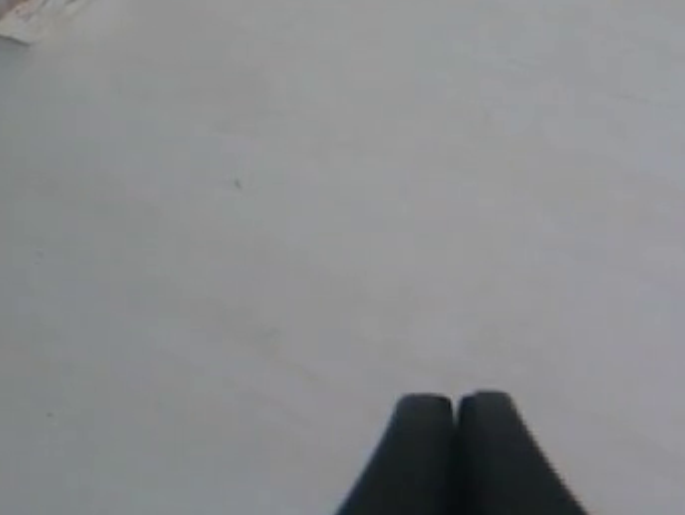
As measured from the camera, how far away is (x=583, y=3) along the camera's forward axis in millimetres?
336

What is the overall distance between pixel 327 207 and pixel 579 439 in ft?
0.398

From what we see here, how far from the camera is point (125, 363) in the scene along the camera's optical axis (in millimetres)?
350

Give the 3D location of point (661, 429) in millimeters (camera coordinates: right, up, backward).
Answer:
(114, -62, -348)

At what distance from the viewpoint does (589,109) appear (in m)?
0.339

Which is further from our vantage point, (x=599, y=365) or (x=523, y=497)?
(x=599, y=365)

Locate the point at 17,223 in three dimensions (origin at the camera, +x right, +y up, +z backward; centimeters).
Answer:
(-10.9, 1.2, -34.7)

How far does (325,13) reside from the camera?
339 millimetres

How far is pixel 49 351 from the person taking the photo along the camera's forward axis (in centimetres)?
35.1

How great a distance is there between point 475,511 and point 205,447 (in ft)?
0.884

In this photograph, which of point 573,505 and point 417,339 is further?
point 417,339

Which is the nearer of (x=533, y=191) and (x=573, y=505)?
(x=573, y=505)

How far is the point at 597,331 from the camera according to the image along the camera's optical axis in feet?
1.134

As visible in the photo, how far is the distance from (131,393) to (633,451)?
17.6 cm

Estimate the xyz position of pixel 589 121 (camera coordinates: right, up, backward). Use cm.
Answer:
(8.7, 4.8, -33.9)

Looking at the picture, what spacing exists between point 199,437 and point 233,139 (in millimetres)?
103

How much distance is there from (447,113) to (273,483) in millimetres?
142

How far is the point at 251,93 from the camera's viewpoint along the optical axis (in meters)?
0.342

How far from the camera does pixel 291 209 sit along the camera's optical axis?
345mm

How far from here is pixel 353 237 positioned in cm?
34.5
